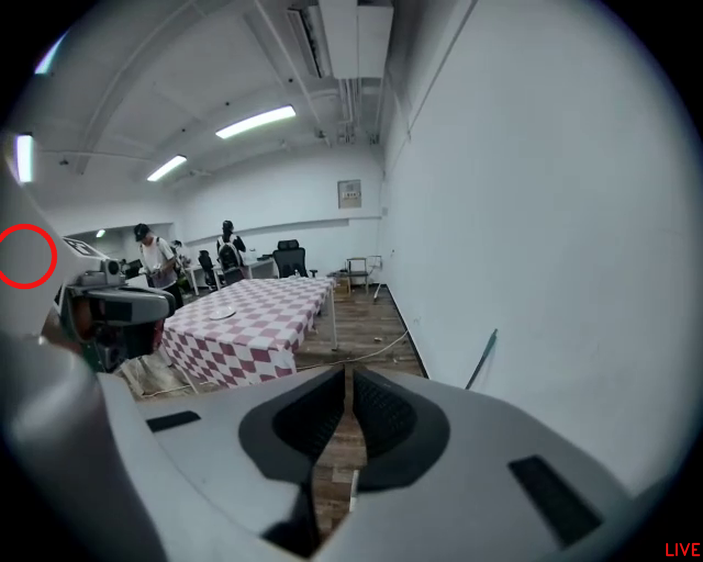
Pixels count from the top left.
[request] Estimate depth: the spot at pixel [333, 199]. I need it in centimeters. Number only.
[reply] 305
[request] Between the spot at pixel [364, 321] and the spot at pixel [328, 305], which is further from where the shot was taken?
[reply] spot at pixel [364, 321]
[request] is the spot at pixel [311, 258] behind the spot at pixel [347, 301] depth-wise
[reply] Yes
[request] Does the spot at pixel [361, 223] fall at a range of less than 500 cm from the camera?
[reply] Yes
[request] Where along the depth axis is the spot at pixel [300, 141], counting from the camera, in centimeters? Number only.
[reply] 258
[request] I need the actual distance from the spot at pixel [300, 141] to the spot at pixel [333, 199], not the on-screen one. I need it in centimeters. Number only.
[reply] 137
